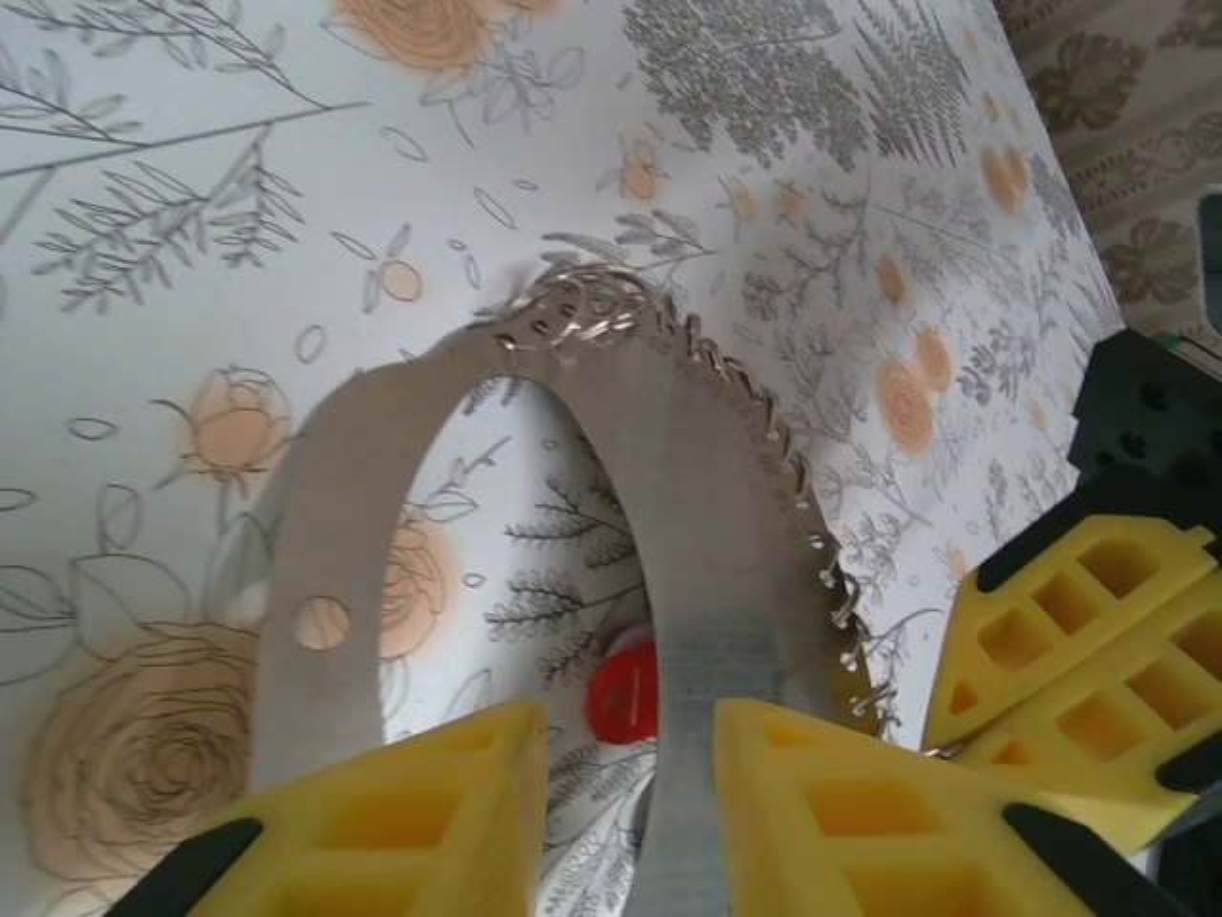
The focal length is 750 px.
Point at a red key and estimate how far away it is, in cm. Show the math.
Position in the image: (619, 688)
Edge pixels: (621, 633), (621, 744)
Size in pixels = 744 - 633 = 111 px
True size ≈ 2.4 cm
Distance from the camera = focal length × true size / size in pixels = 750 × 2.4 / 111 = 16.2 cm
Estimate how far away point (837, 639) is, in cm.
19.9
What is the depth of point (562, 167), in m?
0.20
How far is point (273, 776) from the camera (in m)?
0.12
